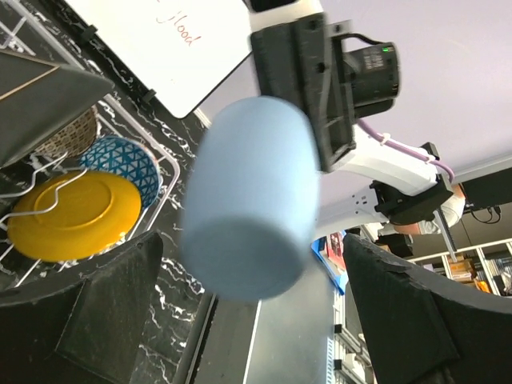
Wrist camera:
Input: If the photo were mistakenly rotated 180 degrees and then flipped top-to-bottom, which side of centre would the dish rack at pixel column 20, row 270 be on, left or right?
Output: Right.
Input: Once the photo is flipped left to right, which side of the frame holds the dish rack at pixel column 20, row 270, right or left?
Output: Right.
